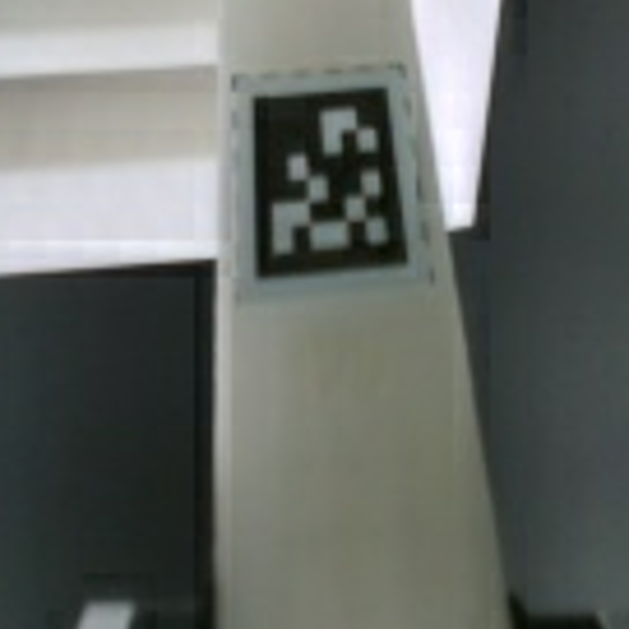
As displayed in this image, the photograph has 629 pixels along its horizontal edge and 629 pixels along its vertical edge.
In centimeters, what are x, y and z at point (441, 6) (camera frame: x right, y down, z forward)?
(3.0, -4.1, 17.0)

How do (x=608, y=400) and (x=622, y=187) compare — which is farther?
(x=608, y=400)

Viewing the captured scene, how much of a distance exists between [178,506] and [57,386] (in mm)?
57

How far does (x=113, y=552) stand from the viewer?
30.3cm

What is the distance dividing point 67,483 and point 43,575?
4.0 cm

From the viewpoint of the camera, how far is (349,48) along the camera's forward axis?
94mm

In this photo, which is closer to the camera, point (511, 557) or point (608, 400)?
point (608, 400)

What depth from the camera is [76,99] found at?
0.617 ft

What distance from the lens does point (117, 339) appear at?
25.1 centimetres

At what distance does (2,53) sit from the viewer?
0.564 ft

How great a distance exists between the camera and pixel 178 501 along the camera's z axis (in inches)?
11.46

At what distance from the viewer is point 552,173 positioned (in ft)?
0.751

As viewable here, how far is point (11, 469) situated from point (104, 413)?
0.041 meters

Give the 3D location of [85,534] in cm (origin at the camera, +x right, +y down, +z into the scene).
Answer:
(-9.2, 5.0, 29.7)

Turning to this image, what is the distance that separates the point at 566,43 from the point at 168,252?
11.7 cm

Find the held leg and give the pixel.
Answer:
[335, 409]

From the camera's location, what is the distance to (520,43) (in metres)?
0.208

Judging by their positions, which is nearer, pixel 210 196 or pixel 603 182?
pixel 210 196
